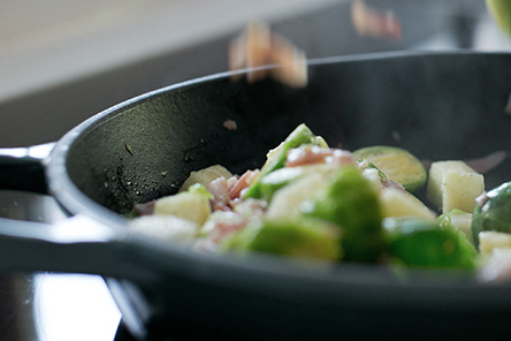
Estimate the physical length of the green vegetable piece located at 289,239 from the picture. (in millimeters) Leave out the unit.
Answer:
30
